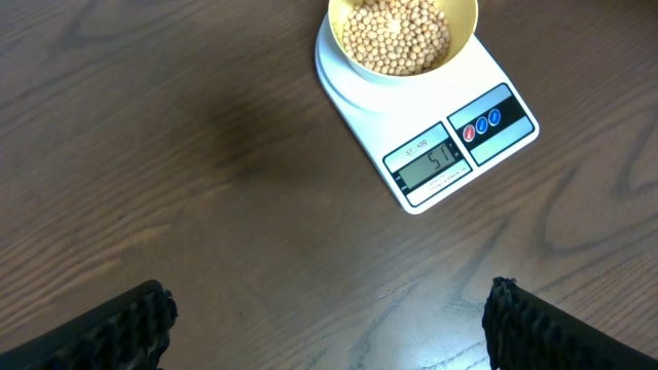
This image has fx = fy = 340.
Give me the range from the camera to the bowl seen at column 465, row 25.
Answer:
11.0 inches
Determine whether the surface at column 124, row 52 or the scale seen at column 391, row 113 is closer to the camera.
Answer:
the scale seen at column 391, row 113
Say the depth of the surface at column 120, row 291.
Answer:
12.6 inches
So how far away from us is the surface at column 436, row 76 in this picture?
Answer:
12.5 inches
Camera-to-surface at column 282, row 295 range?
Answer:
12.3 inches
